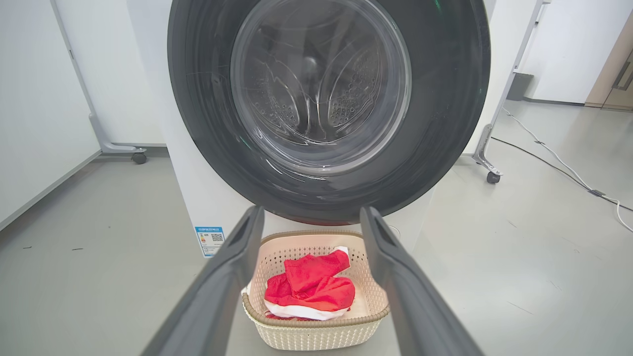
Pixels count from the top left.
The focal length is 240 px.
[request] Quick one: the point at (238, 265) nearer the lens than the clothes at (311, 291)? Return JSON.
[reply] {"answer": true}
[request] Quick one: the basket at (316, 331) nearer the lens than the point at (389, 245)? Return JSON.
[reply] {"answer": false}
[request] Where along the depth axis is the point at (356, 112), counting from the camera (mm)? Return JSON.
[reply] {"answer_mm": 475}
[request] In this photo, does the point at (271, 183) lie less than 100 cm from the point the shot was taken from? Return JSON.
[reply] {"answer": true}
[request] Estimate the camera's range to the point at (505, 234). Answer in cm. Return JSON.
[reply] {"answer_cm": 82.6}
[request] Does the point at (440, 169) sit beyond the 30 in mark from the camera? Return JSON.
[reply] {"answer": false}
